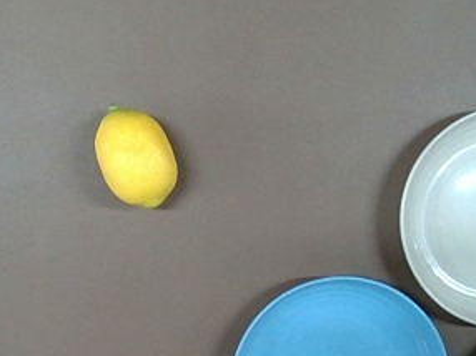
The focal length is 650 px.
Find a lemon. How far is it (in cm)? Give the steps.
Pixel: (133, 152)
Edges: (119, 107), (152, 207)
Apparent size = sqrt((152 - 119)^2 + (207 - 107)^2) = 105 px
Physical size ≈ 8.7 cm
Depth = focal length * physical size / apparent size = 650 * 8.7 / 105 = 53.9 cm
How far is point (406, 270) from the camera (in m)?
0.594
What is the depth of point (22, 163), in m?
0.583
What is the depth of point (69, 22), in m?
0.574
